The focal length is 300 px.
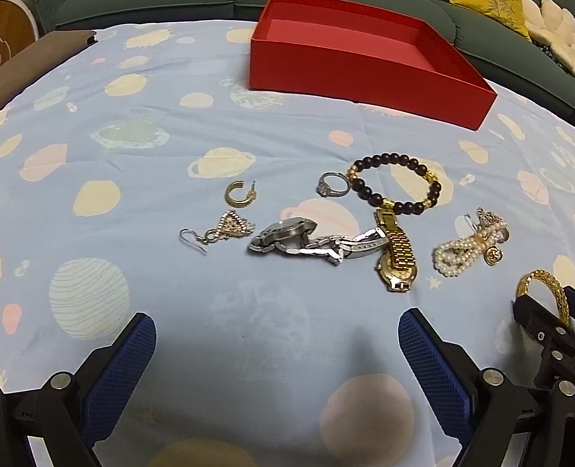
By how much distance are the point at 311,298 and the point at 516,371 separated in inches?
5.36

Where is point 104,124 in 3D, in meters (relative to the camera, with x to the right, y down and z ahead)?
(-0.151, -0.090, 0.208)

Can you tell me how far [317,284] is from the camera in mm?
153

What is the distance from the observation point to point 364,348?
13.6 centimetres

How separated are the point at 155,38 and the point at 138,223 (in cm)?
31.0

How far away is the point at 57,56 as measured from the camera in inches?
10.86

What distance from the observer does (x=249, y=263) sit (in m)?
0.155

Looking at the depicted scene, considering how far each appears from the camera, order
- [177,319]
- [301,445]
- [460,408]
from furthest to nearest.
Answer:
[177,319] > [301,445] > [460,408]

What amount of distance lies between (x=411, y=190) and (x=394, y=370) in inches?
4.81

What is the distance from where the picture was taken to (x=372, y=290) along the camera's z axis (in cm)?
15.4

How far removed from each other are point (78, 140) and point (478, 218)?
12.36 inches

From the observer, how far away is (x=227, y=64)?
0.898 ft

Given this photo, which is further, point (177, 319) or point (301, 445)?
point (177, 319)

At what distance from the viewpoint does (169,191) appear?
6.90 inches

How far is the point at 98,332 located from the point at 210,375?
0.196 feet

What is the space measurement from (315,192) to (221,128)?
0.291 ft

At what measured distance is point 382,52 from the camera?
1.122 ft

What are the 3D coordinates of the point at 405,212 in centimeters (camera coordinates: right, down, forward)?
(7.5, -1.4, 18.5)

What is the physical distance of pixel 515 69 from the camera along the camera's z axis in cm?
70.6

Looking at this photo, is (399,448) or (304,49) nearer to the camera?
(399,448)

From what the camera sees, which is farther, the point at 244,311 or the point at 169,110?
the point at 169,110

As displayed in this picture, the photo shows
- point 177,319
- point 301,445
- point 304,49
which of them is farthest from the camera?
point 304,49

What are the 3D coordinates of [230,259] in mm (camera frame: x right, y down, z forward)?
(-29, 14, 155)
